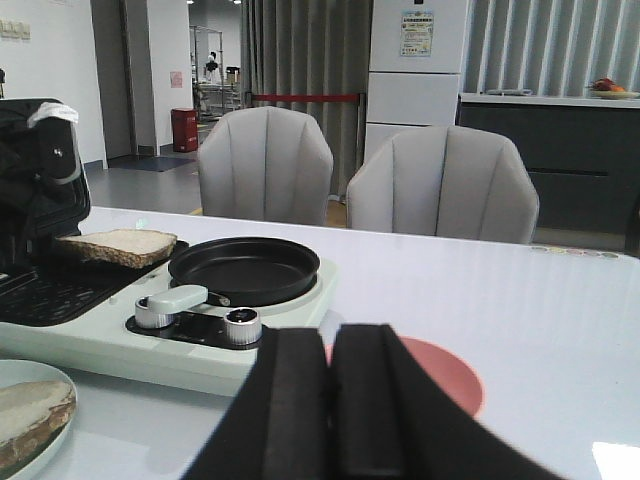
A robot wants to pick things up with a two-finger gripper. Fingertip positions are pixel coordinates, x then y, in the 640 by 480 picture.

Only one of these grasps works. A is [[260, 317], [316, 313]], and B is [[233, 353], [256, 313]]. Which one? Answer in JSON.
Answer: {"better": "B", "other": "misses"}

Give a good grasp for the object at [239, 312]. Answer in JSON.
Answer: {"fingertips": [[211, 333], [272, 329]]}

